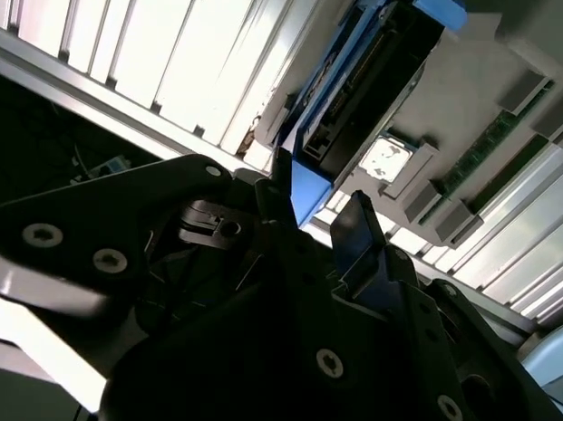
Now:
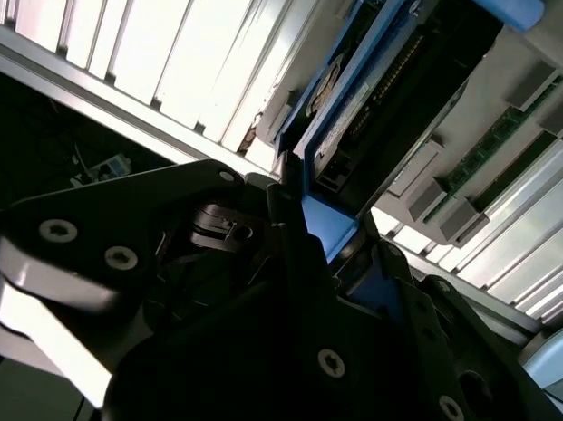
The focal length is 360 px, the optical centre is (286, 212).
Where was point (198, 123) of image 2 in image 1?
[197, 126]
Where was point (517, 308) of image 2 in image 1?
[512, 308]
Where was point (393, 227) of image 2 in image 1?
[389, 229]
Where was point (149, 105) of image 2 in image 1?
[149, 109]
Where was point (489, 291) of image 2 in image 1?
[484, 292]
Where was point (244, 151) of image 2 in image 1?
[242, 154]
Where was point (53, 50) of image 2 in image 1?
[54, 55]
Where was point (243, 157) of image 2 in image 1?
[241, 159]
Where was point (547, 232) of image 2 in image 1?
[542, 232]
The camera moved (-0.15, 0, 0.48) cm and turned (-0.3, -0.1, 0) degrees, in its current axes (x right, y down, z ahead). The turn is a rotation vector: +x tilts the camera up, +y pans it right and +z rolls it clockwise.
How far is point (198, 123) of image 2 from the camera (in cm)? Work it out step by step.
Same point in image 1: (197, 126)
Lens distortion: small
Corrected for the turn = (197, 126) rotated by (0.3, 0.1, 0) degrees = (198, 124)
Disparity in y = 124 - 123 = 1 px, too small to triangulate
Depth ≈ 30.0 cm
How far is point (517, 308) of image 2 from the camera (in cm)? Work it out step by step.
Same point in image 1: (512, 308)
Lens distortion: small
Corrected for the turn = (512, 308) rotated by (0.3, 0.1, 0) degrees = (513, 306)
Disparity in x = 513 - 517 = -4 px, too small to triangulate
Depth ≈ 37.4 cm
